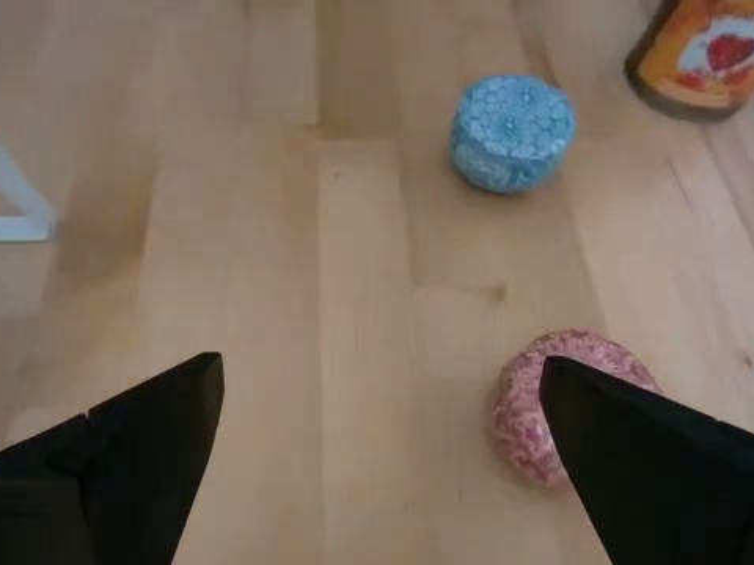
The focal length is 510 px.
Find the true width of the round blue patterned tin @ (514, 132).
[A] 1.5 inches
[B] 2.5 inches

B

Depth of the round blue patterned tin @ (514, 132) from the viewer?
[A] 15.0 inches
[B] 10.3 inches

B

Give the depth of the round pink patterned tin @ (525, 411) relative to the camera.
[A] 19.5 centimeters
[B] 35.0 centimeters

A

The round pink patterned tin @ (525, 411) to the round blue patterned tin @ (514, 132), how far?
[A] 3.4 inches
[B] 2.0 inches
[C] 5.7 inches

C

